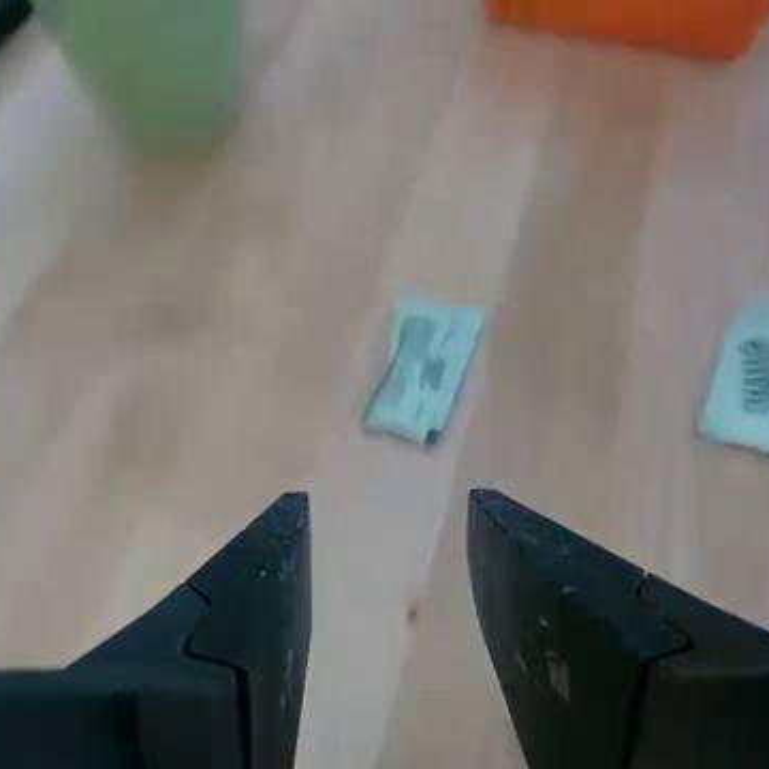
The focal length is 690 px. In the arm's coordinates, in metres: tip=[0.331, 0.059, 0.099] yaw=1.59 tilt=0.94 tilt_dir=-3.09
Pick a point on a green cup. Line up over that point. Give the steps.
Green cup: pixel (150, 50)
Where the gripper would land: (377, 662)
Offset right in the picture: about -0.079 m
Offset up in the picture: about 0.218 m
Picture right, in the arm's axes = (cos(yaw), sin(yaw)) = (cos(1.59), sin(1.59)) = (-0.019, 1.000)
Picture up, in the arm's axes = (-sin(yaw), cos(yaw)) = (-1.000, -0.019)
Move = offset right * picture right + offset up * picture up = -0.079 * (-0.019, 1.000) + 0.218 * (-1.000, -0.019) = (-0.216, -0.083) m
Target = tip + move = (0.331, 0.059) + (-0.216, -0.083) = (0.115, -0.024) m
Length of the move = sqrt((-0.216)^2 + (-0.083)^2) = 0.231 m
Lined up to begin with (within 0.02 m)? 0.231 >= 0.02, so no
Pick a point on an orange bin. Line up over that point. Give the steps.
Orange bin: pixel (710, 33)
Where the gripper would land: (377, 662)
Offset right in the picture: about 0.163 m
Offset up in the picture: about 0.262 m
Picture right, in the arm's axes = (cos(yaw), sin(yaw)) = (cos(1.59), sin(1.59)) = (-0.019, 1.000)
Picture up, in the arm's axes = (-sin(yaw), cos(yaw)) = (-1.000, -0.019)
Move = offset right * picture right + offset up * picture up = 0.163 * (-0.019, 1.000) + 0.262 * (-1.000, -0.019) = (-0.265, 0.158) m
Target = tip + move = (0.331, 0.059) + (-0.265, 0.158) = (0.066, 0.217) m
Length of the move = sqrt((-0.265)^2 + 0.158^2) = 0.309 m
Lined up to begin with (within 0.02 m)? 0.309 >= 0.02, so no
